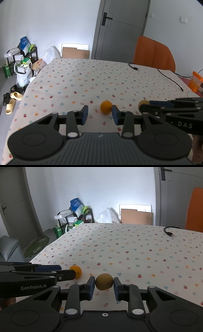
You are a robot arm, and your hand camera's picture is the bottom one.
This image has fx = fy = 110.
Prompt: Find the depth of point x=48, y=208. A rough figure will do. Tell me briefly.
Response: Its depth is about 2175mm.

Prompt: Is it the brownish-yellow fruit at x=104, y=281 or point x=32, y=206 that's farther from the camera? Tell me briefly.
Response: The farther one is point x=32, y=206.

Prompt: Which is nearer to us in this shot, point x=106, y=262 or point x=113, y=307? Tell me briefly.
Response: Point x=113, y=307 is the nearer one.

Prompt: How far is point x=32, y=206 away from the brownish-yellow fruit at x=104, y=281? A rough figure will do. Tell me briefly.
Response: My estimate is 2680mm.

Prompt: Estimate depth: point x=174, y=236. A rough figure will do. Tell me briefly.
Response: I'd say 283mm.

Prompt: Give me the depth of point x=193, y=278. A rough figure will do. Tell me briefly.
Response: Estimated at 156mm.

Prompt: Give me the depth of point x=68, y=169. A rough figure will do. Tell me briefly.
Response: Around 1517mm.

